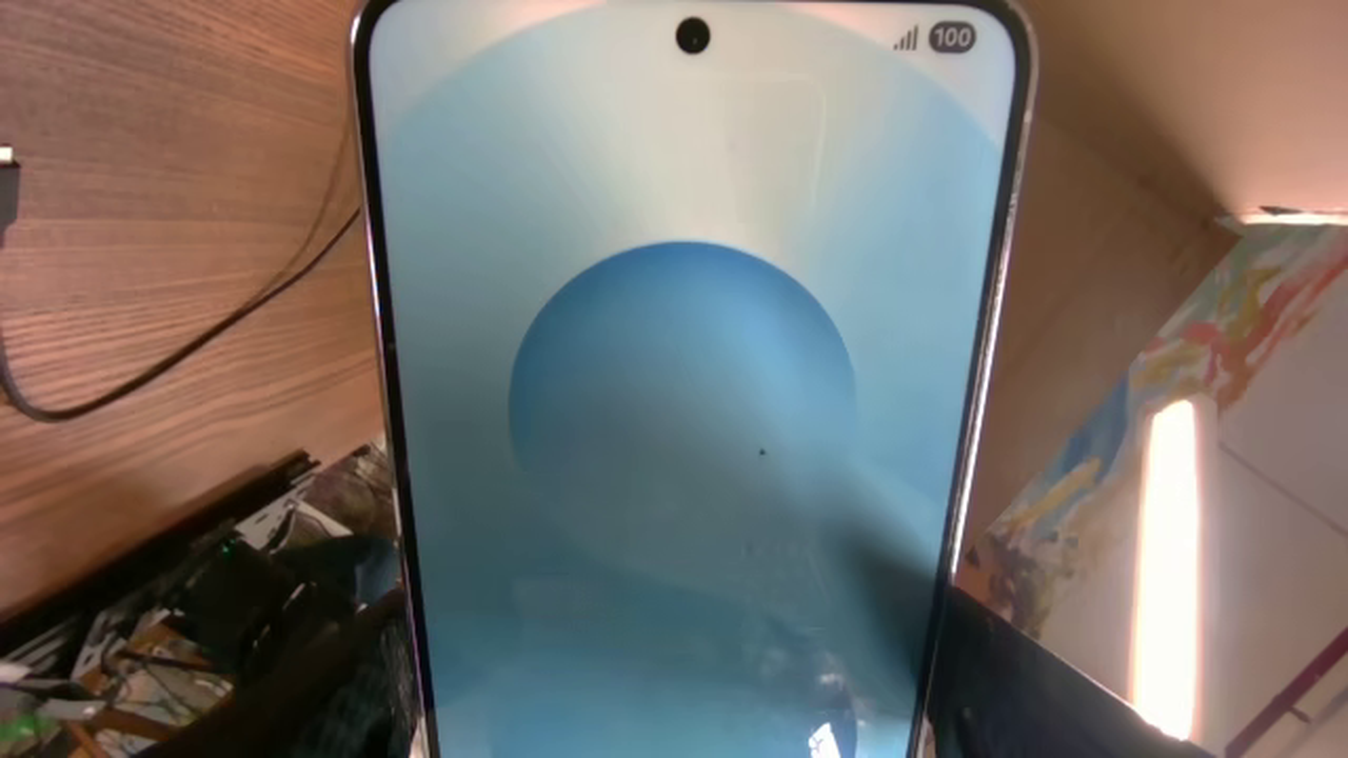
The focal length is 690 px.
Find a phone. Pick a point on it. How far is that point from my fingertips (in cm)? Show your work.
Where the fingertips would meet: pixel (668, 622), depth ≈ 9.5 cm
Phone: pixel (689, 186), depth ≈ 6.6 cm
Ahead = object depth − fingertip depth = 6.6 − 9.5 = -2.9 cm
Right of the fingertips ≈ 0.2 cm
Down from the fingertips ≈ -5.3 cm
Distance = √(ahead² + right² + down²) = √((-2.9)² + 0.2² + (-5.3)²) = 6.0 cm
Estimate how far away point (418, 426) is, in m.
0.075
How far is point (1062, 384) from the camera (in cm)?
93.9
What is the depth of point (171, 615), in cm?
48.4
